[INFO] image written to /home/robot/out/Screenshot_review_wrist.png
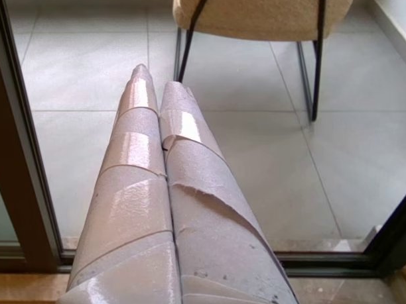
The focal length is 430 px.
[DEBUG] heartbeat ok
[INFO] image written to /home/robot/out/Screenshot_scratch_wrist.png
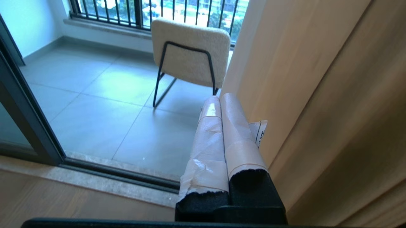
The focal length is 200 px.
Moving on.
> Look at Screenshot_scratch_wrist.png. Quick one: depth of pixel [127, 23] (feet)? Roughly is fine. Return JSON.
{"answer_ft": 8}
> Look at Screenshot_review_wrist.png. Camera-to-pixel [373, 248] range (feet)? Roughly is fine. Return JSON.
{"answer_ft": 4}
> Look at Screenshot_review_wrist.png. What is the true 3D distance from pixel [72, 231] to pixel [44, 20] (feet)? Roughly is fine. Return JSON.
{"answer_ft": 4}
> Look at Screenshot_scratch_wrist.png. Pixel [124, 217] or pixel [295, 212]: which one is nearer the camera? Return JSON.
{"answer": "pixel [295, 212]"}
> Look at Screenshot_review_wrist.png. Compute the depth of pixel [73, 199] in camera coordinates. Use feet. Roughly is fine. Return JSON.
{"answer_ft": 5}
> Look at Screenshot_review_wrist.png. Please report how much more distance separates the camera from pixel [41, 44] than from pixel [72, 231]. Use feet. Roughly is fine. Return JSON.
{"answer_ft": 2}
